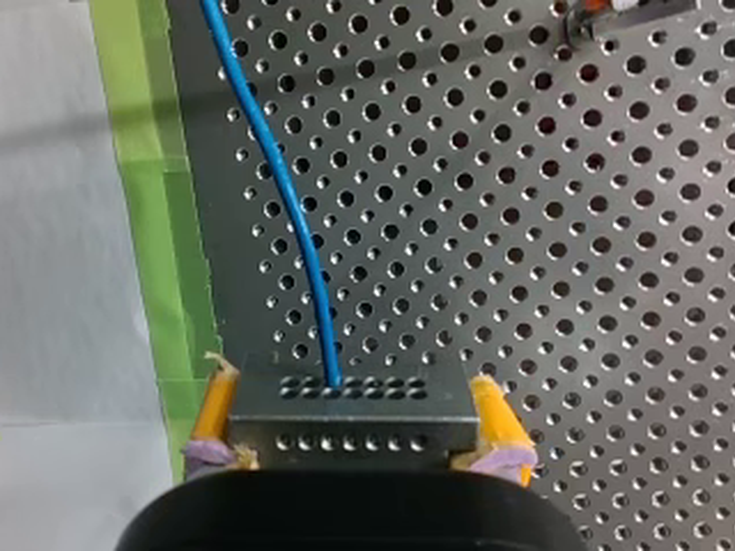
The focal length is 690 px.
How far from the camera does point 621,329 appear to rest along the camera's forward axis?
348 millimetres

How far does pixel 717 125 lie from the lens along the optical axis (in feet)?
1.045

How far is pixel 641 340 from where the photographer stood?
13.71 inches

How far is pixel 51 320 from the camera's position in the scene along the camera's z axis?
41.2 cm

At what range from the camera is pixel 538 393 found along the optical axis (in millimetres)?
364

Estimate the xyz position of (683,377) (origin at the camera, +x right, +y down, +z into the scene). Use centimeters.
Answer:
(15.7, 5.1, 35.0)

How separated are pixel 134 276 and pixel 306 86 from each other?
0.146 m

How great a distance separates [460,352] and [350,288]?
2.66 inches

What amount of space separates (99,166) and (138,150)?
27 mm

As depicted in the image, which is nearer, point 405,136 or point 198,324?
point 405,136

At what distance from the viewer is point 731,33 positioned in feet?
1.007

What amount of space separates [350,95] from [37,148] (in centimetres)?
17.9

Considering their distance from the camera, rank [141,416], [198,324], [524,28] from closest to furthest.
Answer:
1. [524,28]
2. [198,324]
3. [141,416]

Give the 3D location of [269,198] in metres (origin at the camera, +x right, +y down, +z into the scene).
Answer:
(-0.051, -0.040, 0.361)

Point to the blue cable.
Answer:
[281,182]

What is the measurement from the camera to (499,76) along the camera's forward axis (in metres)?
0.327

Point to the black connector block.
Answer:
[350, 412]

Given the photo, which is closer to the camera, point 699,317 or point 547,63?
point 547,63

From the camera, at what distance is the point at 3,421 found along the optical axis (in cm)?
44.6
